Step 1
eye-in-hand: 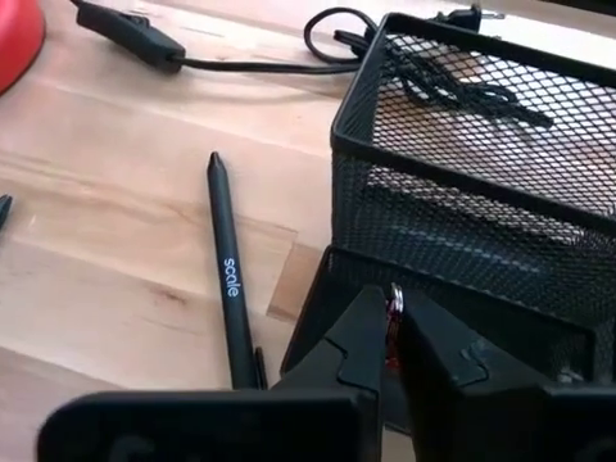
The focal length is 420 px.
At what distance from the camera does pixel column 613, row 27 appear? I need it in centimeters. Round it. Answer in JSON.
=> {"estimate_cm": 28}
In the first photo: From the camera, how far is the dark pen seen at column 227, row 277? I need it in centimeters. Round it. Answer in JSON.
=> {"estimate_cm": 19}
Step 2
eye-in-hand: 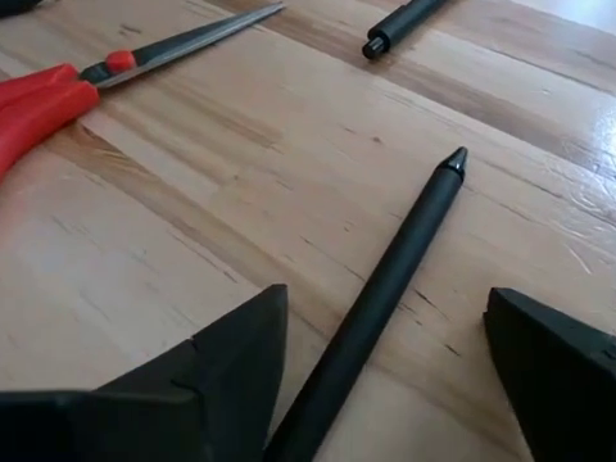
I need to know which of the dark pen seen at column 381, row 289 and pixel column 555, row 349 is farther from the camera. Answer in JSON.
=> {"estimate": "dark pen seen at column 381, row 289"}
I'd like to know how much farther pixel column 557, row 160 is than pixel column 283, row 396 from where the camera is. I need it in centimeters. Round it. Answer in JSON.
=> {"estimate_cm": 3}
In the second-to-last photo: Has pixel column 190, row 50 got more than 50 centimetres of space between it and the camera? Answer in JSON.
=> {"estimate": false}
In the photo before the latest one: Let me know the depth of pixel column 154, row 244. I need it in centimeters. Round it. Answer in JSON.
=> {"estimate_cm": 21}
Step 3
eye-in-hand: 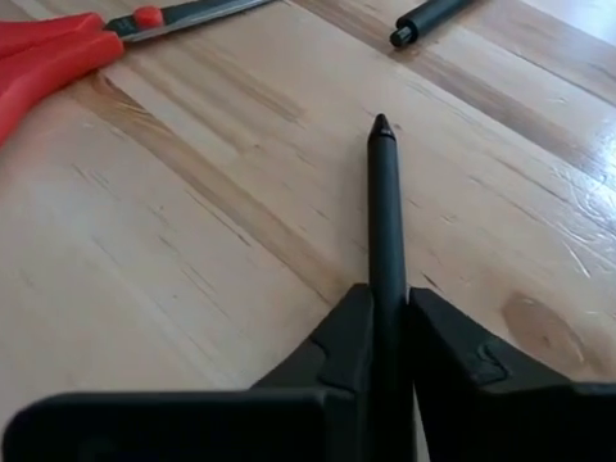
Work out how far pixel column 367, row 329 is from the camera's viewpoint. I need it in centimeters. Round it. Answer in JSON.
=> {"estimate_cm": 8}
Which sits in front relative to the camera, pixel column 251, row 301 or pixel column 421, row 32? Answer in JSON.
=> {"estimate": "pixel column 251, row 301"}
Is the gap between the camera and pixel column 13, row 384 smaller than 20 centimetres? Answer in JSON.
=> {"estimate": true}
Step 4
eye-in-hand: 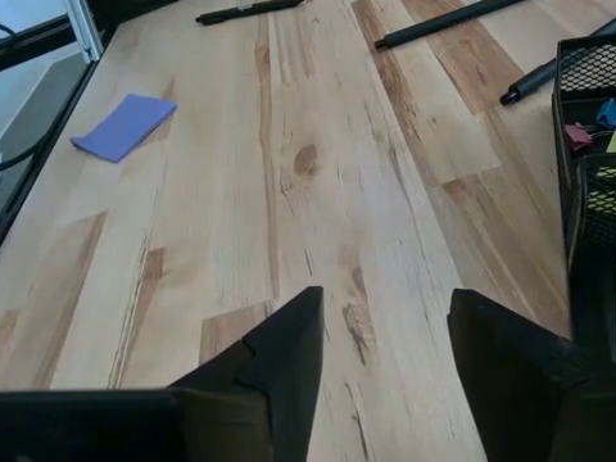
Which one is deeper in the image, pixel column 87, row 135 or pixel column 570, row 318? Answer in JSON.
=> {"estimate": "pixel column 87, row 135"}
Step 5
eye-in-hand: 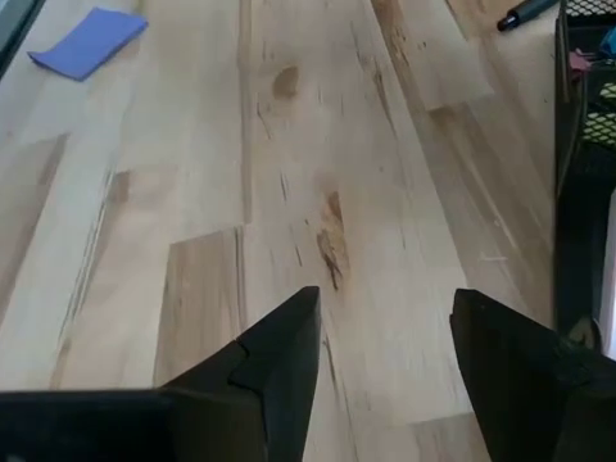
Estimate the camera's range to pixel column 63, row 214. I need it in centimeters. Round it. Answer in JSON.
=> {"estimate_cm": 26}
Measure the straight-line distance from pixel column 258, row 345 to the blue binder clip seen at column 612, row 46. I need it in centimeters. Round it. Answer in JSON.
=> {"estimate_cm": 22}
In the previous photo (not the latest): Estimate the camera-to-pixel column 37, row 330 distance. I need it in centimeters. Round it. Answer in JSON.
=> {"estimate_cm": 27}
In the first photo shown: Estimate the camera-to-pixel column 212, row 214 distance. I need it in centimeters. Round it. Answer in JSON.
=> {"estimate_cm": 21}
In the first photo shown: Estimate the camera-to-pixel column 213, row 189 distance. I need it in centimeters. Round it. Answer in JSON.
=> {"estimate_cm": 22}
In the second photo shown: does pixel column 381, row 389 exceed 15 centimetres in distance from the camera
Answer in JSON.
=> {"estimate": false}
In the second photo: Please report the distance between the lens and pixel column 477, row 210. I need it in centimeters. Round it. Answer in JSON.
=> {"estimate_cm": 13}
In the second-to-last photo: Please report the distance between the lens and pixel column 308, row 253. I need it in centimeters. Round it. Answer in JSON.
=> {"estimate_cm": 23}
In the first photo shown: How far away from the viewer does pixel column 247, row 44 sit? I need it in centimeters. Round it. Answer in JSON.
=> {"estimate_cm": 28}
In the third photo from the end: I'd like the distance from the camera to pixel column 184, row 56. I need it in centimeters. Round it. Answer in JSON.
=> {"estimate_cm": 17}
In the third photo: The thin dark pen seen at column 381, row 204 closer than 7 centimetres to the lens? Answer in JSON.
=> {"estimate": false}
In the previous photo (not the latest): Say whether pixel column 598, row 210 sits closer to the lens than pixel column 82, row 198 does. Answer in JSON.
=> {"estimate": true}
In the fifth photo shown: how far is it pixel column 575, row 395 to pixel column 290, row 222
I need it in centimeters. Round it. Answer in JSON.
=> {"estimate_cm": 15}
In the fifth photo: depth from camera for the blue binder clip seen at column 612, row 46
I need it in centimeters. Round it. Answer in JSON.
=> {"estimate_cm": 19}
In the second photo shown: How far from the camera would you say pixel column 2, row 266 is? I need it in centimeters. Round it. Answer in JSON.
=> {"estimate_cm": 13}
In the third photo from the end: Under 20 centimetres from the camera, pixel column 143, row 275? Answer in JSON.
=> {"estimate": true}
